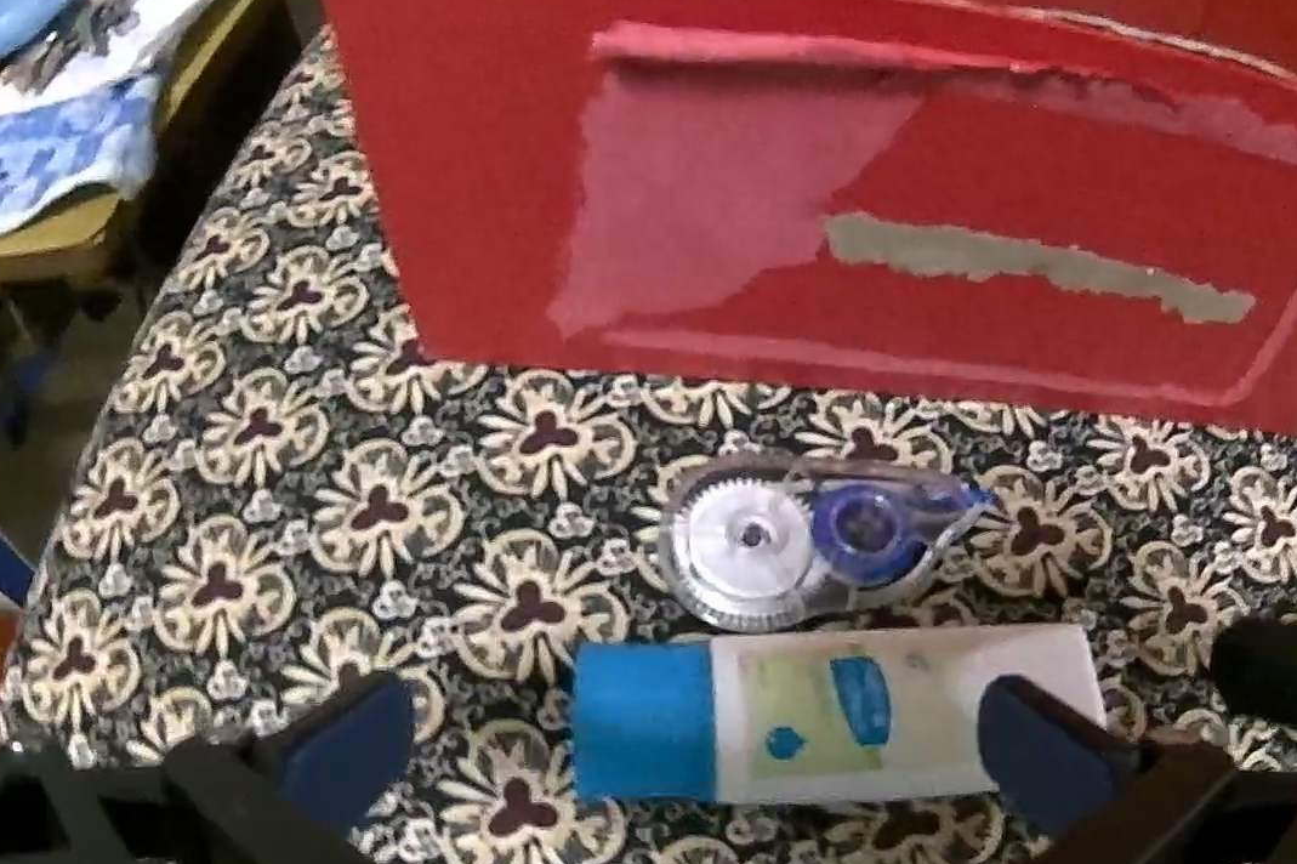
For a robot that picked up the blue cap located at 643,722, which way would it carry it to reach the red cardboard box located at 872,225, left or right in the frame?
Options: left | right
right
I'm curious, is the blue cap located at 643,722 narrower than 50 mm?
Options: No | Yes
Yes
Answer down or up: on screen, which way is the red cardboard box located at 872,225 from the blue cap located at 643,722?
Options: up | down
up
